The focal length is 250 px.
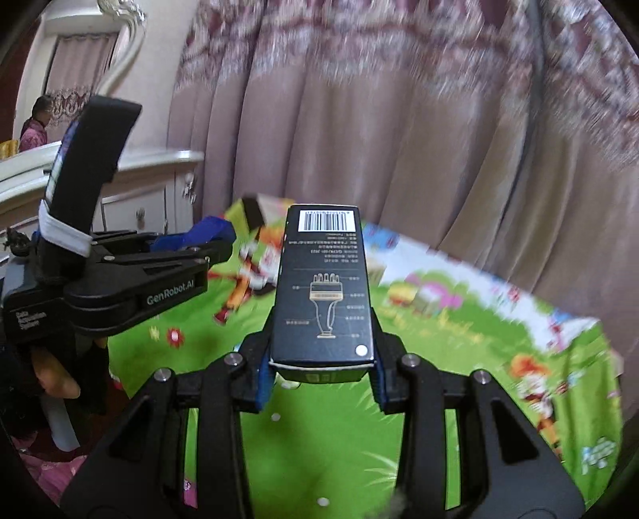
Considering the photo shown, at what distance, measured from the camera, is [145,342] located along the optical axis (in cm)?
25.1

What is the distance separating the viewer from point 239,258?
17.35 inches

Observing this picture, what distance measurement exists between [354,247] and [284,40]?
729mm

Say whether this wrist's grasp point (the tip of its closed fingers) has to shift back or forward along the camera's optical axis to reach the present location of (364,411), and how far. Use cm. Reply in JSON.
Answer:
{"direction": "forward", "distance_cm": 11.4}

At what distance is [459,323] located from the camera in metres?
0.438

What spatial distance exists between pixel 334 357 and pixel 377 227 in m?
0.602

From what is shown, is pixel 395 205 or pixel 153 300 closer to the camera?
pixel 153 300

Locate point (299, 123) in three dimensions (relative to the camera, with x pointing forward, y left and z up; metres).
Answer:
(0.593, 0.064, 0.336)

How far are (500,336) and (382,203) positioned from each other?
17.58 inches

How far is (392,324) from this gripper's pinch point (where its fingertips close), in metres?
0.322

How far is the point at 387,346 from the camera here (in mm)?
85

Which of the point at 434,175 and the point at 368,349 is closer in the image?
the point at 368,349

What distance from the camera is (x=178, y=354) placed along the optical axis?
0.259m

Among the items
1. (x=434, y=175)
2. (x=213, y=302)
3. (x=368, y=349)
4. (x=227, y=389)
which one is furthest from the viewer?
(x=434, y=175)

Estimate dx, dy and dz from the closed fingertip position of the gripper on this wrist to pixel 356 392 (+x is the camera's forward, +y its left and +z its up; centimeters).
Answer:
(13.9, -4.0, -14.3)

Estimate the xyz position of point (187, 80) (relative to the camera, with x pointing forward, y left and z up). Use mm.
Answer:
(738, 574, 714)

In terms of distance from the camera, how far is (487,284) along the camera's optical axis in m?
0.514

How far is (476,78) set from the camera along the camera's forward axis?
1.268ft

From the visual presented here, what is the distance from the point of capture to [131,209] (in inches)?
19.18

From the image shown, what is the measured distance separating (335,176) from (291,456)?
62.2 cm

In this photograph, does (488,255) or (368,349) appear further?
(488,255)

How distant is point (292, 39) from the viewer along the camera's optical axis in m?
0.514

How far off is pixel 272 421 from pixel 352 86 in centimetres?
67.7

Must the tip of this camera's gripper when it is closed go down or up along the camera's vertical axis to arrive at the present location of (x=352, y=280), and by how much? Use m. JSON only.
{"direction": "up", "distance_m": 0.024}

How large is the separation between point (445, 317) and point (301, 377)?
45.7cm

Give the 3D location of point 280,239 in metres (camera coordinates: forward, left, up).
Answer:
(0.510, 0.090, 0.021)

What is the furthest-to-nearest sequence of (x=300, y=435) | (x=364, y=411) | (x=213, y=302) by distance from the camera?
(x=213, y=302) > (x=364, y=411) > (x=300, y=435)
